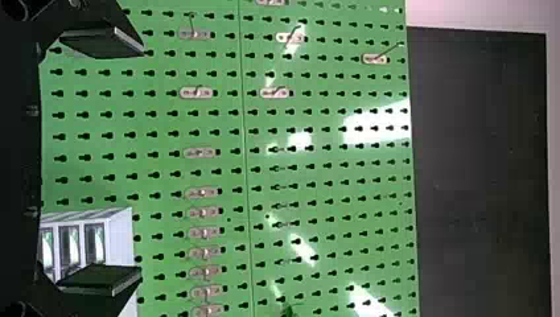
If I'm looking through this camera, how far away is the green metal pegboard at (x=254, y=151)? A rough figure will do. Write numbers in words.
seventy-six centimetres
